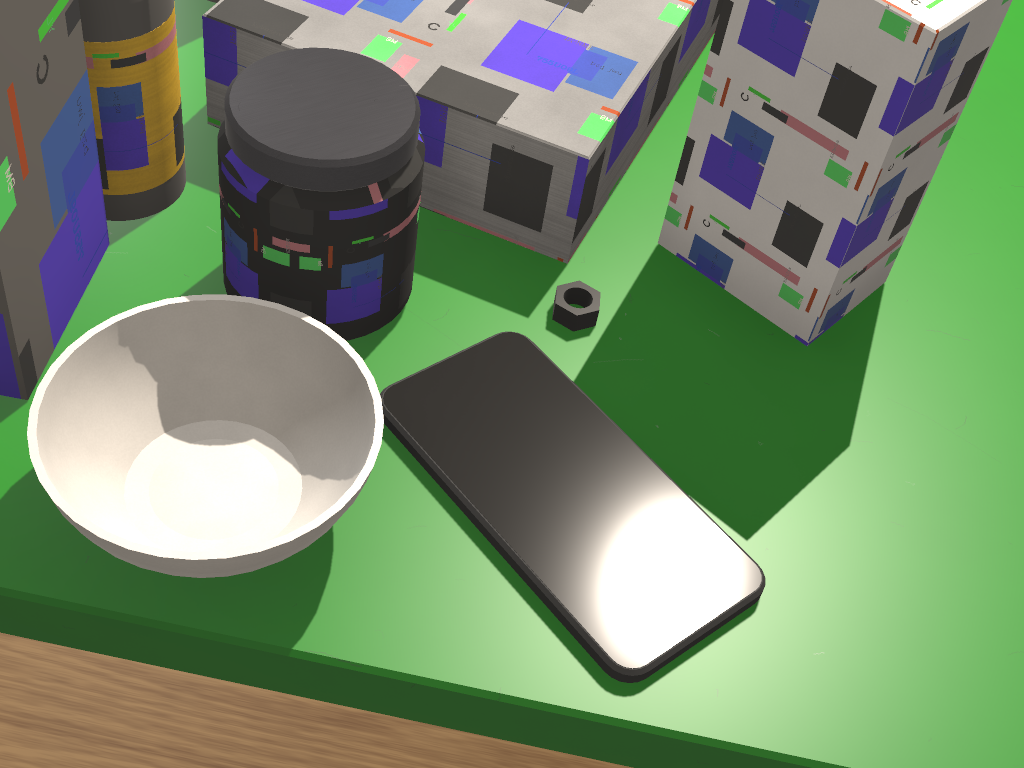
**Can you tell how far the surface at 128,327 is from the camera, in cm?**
About 50.1cm

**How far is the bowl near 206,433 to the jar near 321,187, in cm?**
About 10.5cm

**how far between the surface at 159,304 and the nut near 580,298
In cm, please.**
About 18.5cm

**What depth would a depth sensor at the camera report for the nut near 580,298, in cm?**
About 59.5cm

